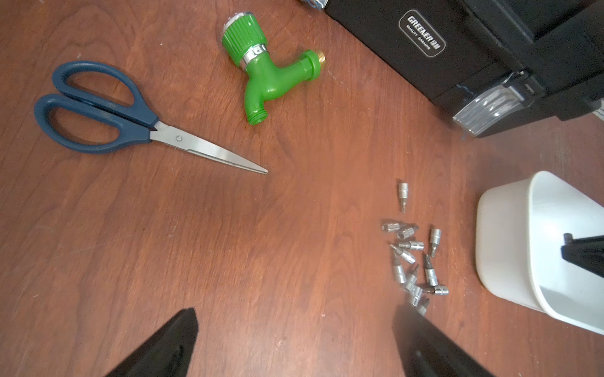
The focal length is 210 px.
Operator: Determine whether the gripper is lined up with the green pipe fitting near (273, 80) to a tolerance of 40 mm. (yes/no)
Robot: No.
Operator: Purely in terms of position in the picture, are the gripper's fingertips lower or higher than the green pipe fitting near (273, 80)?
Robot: Lower.
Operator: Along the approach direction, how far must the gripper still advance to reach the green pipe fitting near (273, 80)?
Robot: About 16.1 cm.
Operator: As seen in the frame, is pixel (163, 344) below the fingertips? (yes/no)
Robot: Yes.
